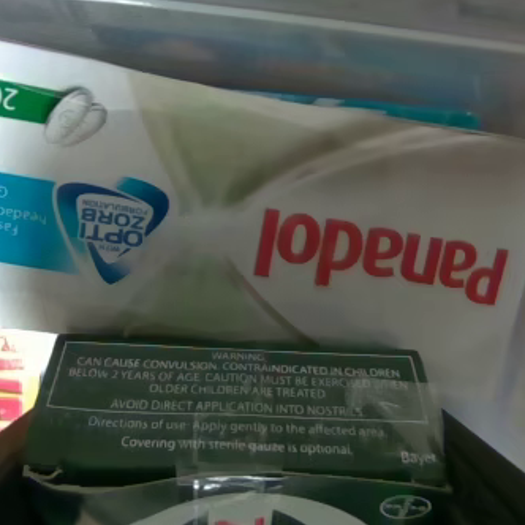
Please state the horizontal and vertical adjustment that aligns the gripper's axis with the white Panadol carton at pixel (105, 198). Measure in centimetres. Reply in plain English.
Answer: To line the gripper up with the white Panadol carton at pixel (105, 198) in its own frame, it should move 2.2 cm left and 4.5 cm up.
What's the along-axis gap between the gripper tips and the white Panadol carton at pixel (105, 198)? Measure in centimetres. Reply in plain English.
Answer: The fingertips would draw even with the white Panadol carton at pixel (105, 198) after a forward move of 0.8 cm.
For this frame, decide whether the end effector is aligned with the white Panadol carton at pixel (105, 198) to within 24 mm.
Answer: No.
